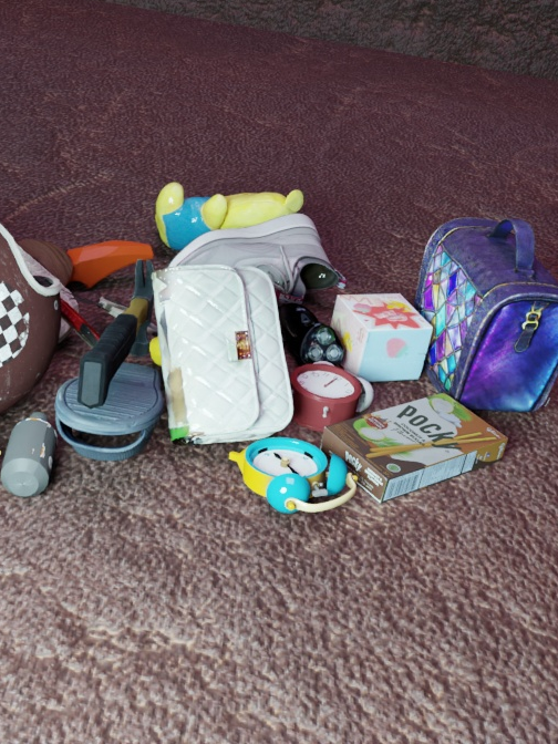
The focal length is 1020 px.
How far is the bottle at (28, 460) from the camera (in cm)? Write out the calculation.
Edge pixels: (37, 411), (23, 497)
Actual size across the view ≈ 8.5 cm
Size in the image = √((37 - 23)² + (497 - 411)²) = 87 px
Depth = focal length × actual size / size in the image = 1020 × 8.5 / 87 = 99.7 cm
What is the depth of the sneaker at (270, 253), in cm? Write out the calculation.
Edge pixels: (169, 267), (319, 234)
Actual size across the view ≈ 20.8 cm
Size in the image = √((319 - 169)² + (267 - 234)²) = 154 px
Depth = focal length × actual size / size in the image = 1020 × 20.8 / 154 = 137.8 cm
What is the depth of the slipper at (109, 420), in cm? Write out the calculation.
Edge pixels: (54, 405), (164, 405)
Actual size across the view ≈ 11.3 cm
Size in the image = 164 - 54 = 110 px
Depth = focal length × actual size / size in the image = 1020 × 11.3 / 110 = 104.8 cm
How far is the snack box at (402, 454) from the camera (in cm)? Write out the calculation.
Edge pixels: (358, 483), (504, 434)
Actual size across the view ≈ 16.9 cm
Size in the image = √((504 - 358)² + (483 - 434)²) = 154 px
Depth = focal length × actual size / size in the image = 1020 × 16.9 / 154 = 111.9 cm
